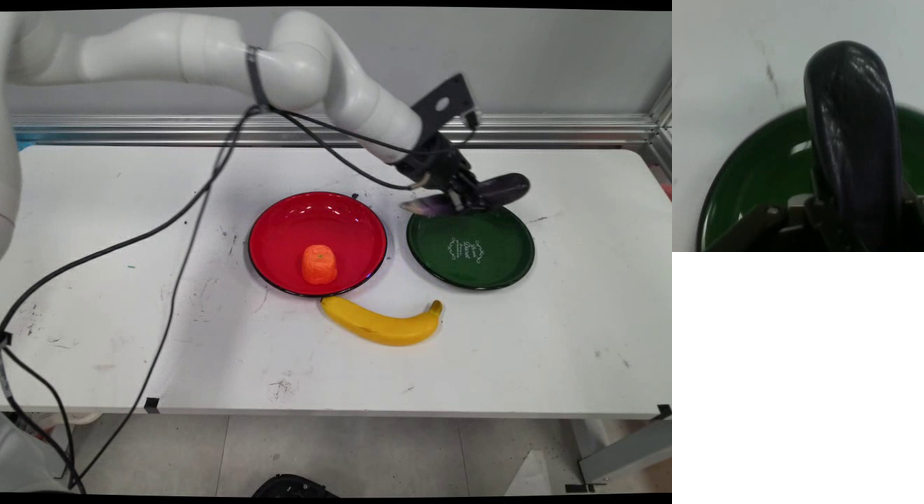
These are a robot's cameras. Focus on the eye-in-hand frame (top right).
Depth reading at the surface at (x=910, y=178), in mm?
The depth is 324 mm.
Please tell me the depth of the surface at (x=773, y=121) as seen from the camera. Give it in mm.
Maybe 348 mm.
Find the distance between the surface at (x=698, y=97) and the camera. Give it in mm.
Estimated at 380 mm.
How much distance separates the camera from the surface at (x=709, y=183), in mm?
339 mm or so.
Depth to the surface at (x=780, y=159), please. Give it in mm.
About 339 mm.
